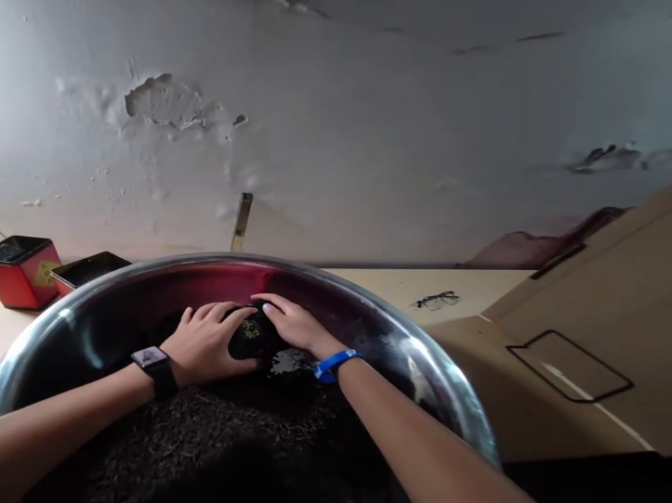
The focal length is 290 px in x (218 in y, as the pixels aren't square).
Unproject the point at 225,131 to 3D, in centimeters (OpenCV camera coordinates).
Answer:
(-23.2, -35.1, 61.0)

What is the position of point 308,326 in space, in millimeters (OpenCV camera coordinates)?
(-35, 127, 380)

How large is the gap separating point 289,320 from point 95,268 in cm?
42.3

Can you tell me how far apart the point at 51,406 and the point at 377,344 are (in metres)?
0.476

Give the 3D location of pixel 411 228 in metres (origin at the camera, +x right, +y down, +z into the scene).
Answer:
(0.218, -0.098, 1.108)

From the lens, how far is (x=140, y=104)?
0.499m

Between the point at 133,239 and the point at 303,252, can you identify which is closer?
the point at 133,239

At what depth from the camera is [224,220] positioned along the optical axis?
75.7cm

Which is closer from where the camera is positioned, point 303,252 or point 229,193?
point 229,193

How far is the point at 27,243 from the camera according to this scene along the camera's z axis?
1.522 feet

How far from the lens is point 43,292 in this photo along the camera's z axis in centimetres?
46.3

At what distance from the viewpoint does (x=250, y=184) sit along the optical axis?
72.3cm

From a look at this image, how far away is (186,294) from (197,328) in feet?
0.755

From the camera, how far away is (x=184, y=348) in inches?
11.32

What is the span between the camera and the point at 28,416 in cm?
16.1

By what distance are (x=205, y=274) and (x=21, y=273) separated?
1.249 ft

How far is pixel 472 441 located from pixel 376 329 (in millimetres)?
204

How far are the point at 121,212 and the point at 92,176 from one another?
13.1 cm

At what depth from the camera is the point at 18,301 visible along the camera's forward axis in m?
0.427

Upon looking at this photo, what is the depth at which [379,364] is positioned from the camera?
536 millimetres
